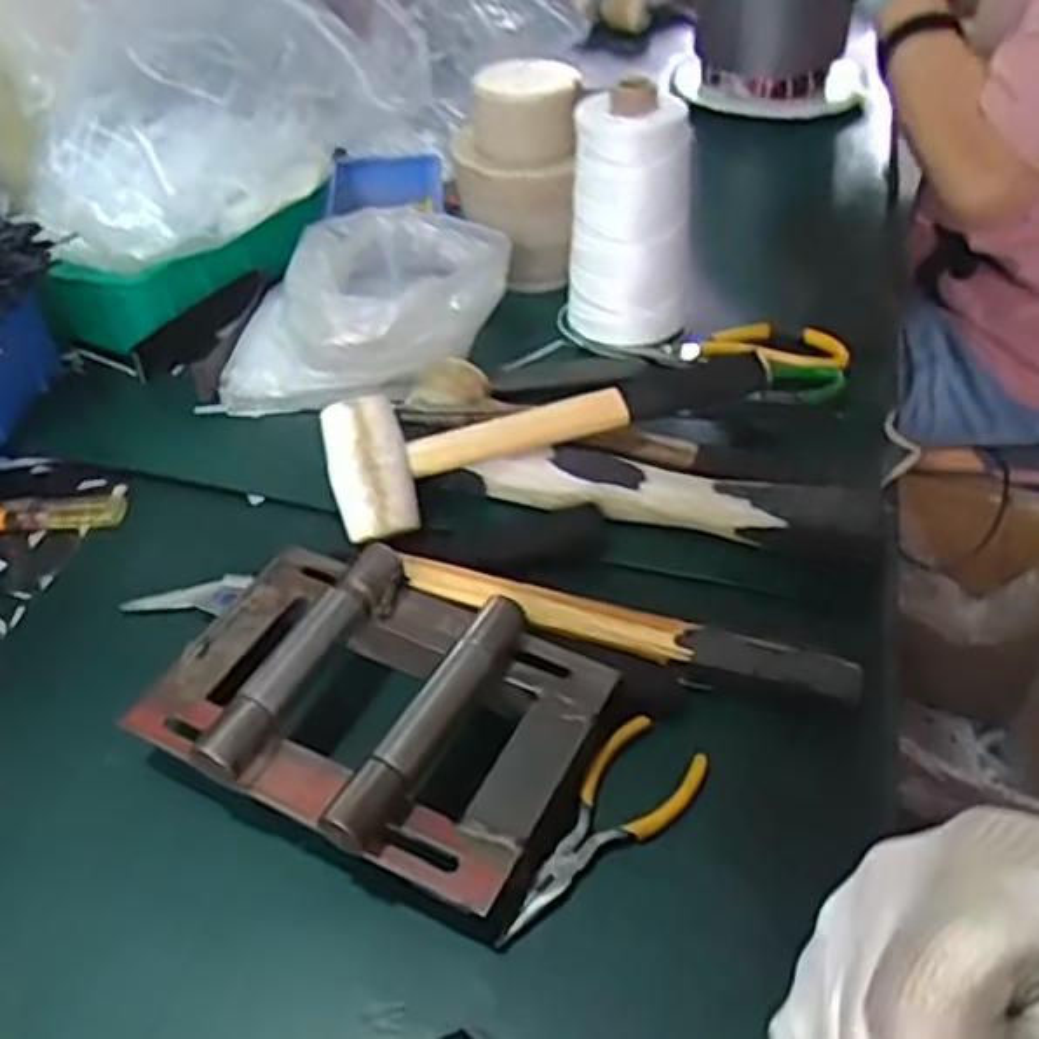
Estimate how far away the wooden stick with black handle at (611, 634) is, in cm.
49.4
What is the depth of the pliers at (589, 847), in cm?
42.6
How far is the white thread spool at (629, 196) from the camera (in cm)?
67.2
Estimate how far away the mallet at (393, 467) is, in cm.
57.1
